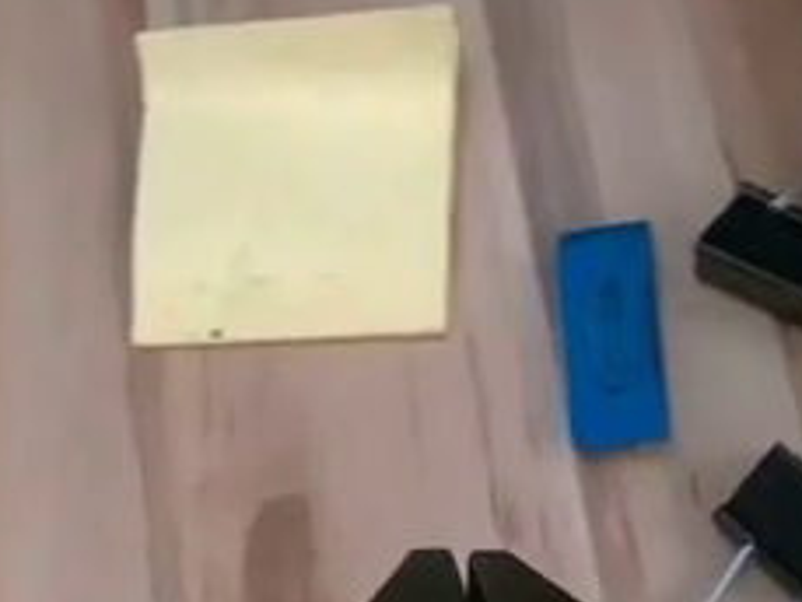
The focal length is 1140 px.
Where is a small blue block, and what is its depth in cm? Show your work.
Pixel: (607, 257)
Edge pixels: (565, 342), (659, 333)
Span in pixels = √((659 − 565)² + (342 − 333)²) = 94 px
Real span ≈ 1.9 cm
Depth = focal length × real span / span in pixels = 1140 × 1.9 / 94 = 23.0 cm
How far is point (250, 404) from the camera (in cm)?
25.6
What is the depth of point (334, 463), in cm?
24.5
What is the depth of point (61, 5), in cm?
31.3
